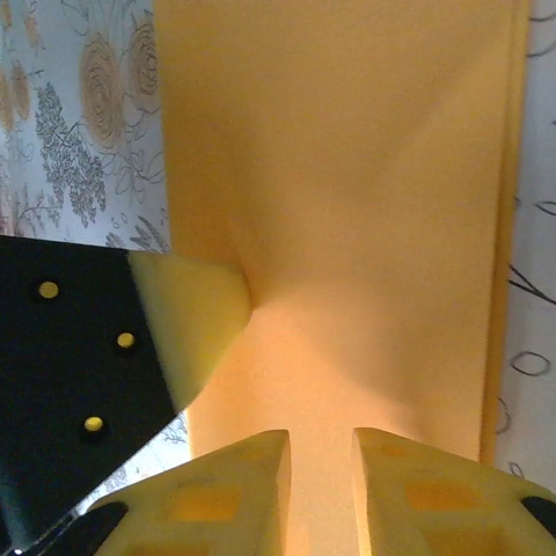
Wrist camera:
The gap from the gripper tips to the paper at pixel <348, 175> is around six centimetres.
